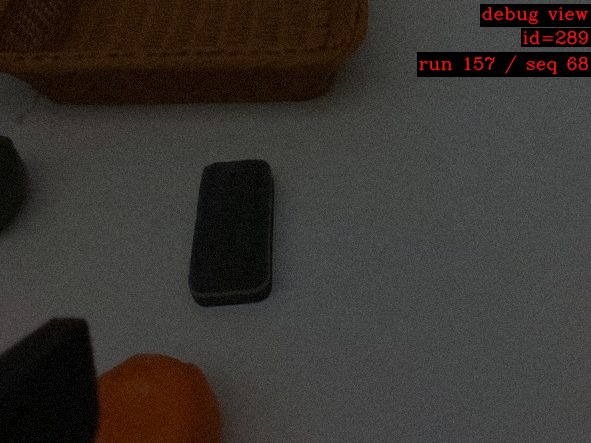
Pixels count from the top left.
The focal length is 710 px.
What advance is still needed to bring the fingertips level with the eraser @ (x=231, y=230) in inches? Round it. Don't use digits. twelve inches
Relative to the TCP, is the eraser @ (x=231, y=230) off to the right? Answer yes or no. no
